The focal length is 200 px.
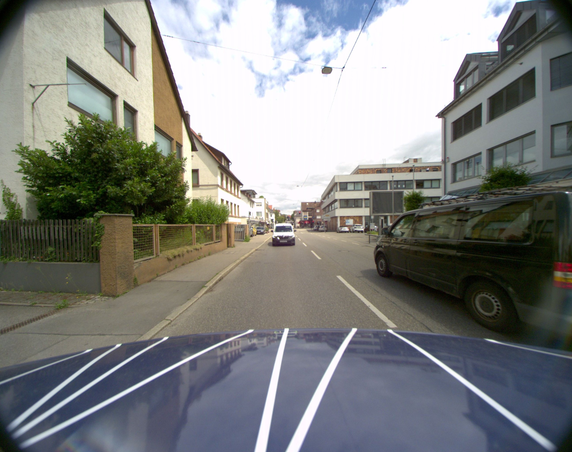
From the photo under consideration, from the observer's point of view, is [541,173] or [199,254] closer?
[199,254]

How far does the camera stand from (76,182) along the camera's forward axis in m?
4.63

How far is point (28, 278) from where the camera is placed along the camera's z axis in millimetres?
4281

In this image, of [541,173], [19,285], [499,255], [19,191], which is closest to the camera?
[499,255]

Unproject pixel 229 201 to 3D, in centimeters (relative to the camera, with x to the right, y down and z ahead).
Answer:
(-687, -317, 2413)

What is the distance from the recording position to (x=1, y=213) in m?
5.12

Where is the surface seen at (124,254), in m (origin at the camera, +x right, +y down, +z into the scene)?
(-3.65, 0.59, 4.51)

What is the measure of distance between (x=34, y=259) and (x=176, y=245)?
3.61 metres

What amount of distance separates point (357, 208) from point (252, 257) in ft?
118

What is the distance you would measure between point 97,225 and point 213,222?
20.0 feet

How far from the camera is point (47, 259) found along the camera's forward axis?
17.3 ft

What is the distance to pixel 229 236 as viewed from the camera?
1360cm

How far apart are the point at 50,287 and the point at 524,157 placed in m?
19.8

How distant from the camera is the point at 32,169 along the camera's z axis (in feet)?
14.7

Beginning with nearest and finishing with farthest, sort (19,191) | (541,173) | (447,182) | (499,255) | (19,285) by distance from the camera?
(499,255) → (19,285) → (19,191) → (541,173) → (447,182)

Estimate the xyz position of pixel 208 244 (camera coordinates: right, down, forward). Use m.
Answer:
(-4.01, 0.85, 10.30)

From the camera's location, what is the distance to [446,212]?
5.11 m

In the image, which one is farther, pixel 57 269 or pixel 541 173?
pixel 541 173

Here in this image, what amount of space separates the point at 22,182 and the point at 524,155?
20.7 metres

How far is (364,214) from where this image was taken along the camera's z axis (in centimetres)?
4237

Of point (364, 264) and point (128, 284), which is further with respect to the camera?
point (364, 264)

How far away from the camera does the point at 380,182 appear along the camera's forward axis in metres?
42.6

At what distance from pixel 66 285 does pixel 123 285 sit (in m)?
0.96
